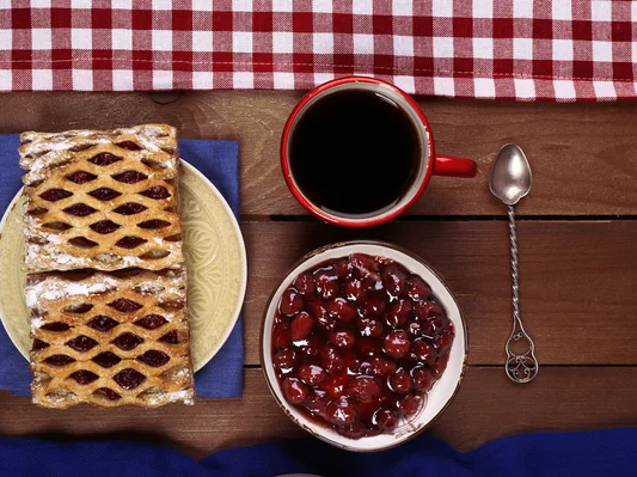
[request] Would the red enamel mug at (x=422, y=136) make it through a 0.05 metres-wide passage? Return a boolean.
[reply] False
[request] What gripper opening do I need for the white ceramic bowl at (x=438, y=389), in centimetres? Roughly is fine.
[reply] 12 centimetres.
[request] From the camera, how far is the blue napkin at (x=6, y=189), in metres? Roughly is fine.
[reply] 0.63 metres.
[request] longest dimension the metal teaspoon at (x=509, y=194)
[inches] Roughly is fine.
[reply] 6 inches.
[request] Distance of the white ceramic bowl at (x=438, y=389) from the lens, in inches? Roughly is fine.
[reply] 23 inches.
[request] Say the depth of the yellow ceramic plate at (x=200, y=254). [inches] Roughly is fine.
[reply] 25 inches.
